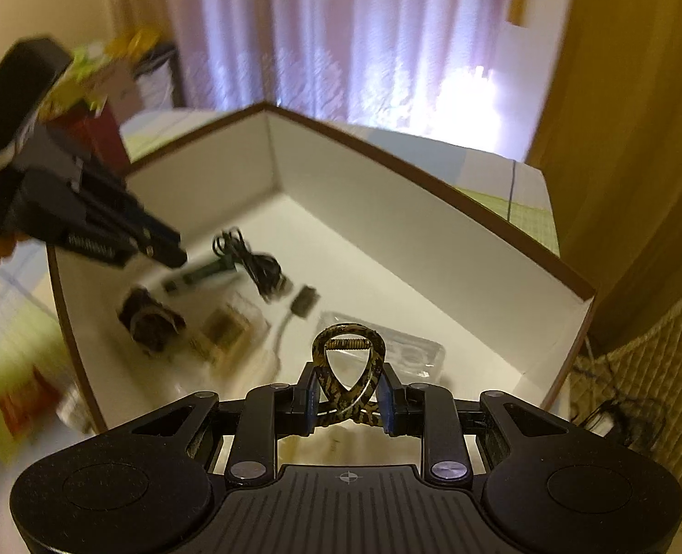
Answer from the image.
Of the point at (128,327) and the point at (639,335), the camera is farther from the point at (639,335).
From where the picture was taken, the point at (361,165) is about 26 cm away.
The point at (600,305) lies at a distance from the point at (639,335) of about 13 cm.
